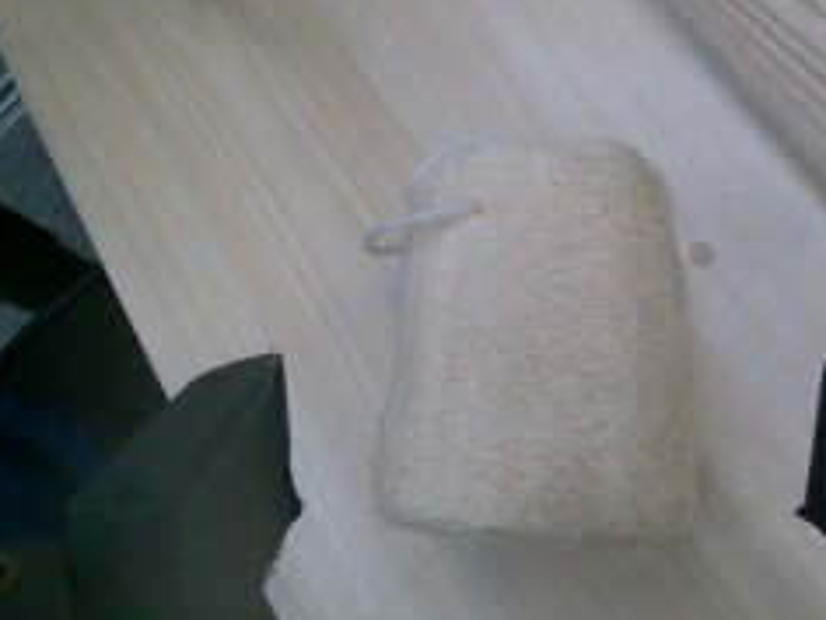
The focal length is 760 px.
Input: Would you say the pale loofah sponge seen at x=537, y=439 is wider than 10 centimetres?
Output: No.
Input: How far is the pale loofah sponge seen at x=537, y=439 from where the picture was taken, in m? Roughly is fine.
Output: 0.13 metres.
